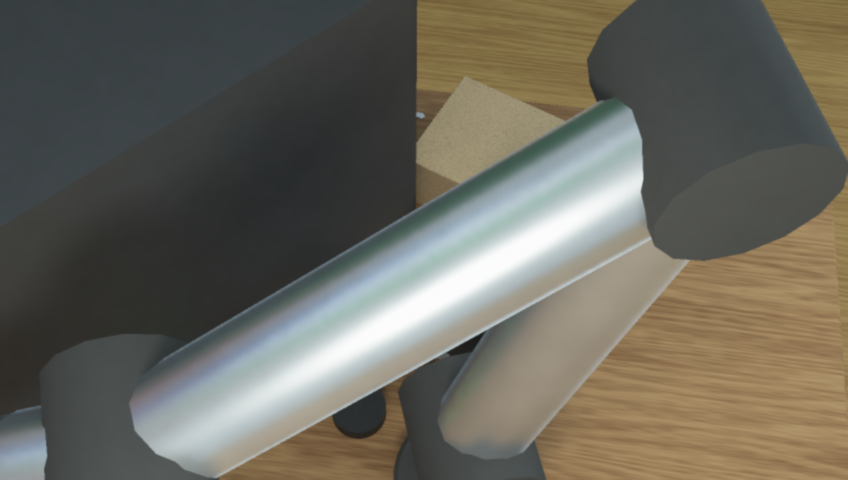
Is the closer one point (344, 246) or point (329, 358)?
point (329, 358)

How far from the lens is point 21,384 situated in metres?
0.824

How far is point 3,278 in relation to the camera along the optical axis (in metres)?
0.724

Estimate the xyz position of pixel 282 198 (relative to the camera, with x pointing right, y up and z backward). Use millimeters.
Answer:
(-119, 35, -899)

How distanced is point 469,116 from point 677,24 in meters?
0.582

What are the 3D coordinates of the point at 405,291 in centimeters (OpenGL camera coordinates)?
(-1.0, -2.6, -55.0)

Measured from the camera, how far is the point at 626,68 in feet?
1.739

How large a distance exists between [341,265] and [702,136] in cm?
20.1

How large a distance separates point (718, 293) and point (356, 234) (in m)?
0.367

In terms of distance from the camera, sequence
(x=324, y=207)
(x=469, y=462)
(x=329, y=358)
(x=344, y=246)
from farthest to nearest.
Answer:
(x=344, y=246) > (x=324, y=207) > (x=469, y=462) > (x=329, y=358)

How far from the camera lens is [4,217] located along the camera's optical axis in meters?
0.692

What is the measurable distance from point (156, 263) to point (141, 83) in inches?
6.11

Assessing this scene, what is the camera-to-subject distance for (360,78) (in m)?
0.855

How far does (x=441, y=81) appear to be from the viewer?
210.6 cm

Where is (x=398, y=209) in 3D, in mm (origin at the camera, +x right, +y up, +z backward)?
(-25, 30, -1063)

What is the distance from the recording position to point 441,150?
3.518ft

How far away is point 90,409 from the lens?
0.596 meters

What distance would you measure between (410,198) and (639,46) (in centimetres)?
55.4

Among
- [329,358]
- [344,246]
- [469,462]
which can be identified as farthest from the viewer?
[344,246]

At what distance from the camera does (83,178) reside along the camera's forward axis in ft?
2.331

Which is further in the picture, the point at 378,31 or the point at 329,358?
the point at 378,31

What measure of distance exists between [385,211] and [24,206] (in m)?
0.415

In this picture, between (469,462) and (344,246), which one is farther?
(344,246)
